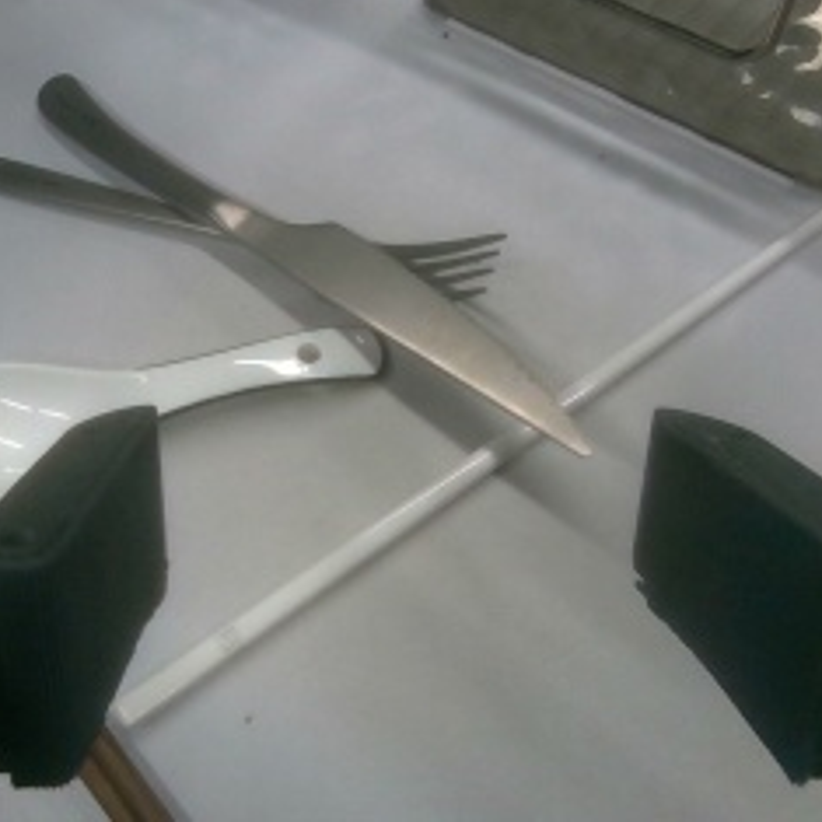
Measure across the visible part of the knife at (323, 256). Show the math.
Actual span ~ 1.9 cm
Opposite edges: (307, 283), (342, 227)
Apparent span = sqrt((342 - 307)**2 + (283 - 227)**2) = 66 px
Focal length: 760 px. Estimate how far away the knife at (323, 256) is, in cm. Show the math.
Depth = focal length * actual span / apparent span = 760 * 1.9 / 66 = 21.9 cm
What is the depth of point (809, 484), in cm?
7.7
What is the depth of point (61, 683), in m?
0.069
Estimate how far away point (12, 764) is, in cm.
7.0
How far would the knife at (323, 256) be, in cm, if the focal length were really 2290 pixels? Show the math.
Depth = focal length * actual span / apparent span = 2290 * 1.9 / 66 = 65.9 cm
